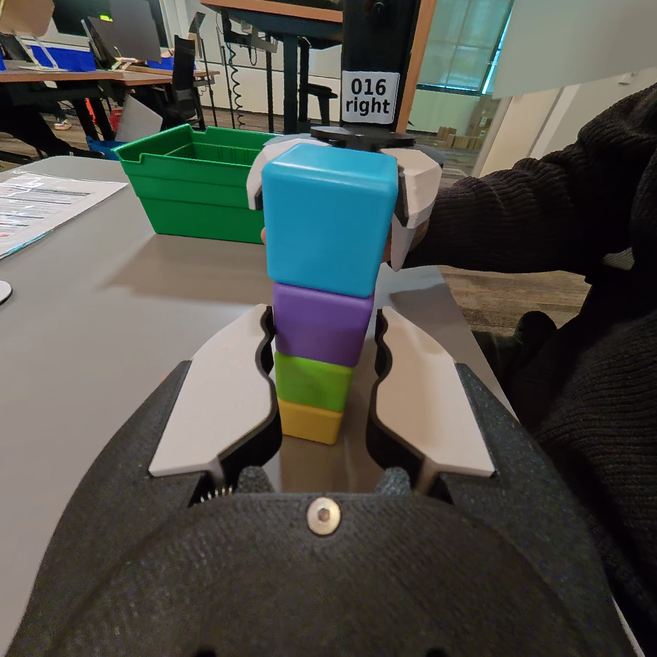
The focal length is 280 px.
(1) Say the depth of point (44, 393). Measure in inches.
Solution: 7.9
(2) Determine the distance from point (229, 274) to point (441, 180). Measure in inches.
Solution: 154.5
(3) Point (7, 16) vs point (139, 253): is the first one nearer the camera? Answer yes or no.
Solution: no
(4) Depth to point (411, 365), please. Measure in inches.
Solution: 3.5
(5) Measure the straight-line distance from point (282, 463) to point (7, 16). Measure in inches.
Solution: 110.4
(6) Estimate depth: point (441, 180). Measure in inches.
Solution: 136.4
